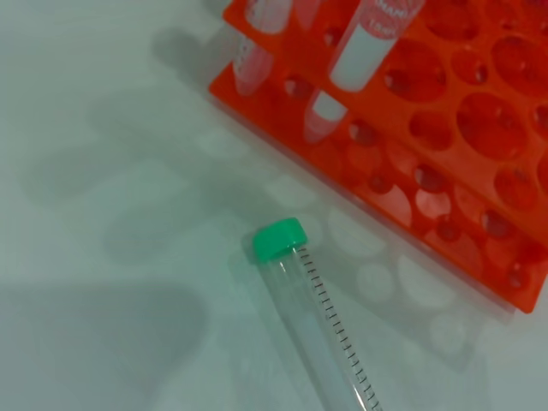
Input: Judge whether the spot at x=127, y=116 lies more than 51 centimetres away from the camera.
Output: no
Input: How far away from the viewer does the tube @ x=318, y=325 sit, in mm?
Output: roughly 208 millimetres
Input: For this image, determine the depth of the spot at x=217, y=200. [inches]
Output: roughly 8.5 inches
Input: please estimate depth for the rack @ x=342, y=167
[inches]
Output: roughly 8.9 inches
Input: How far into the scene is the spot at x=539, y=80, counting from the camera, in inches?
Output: roughly 8.6 inches
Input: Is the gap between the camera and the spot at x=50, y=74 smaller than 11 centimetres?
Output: no
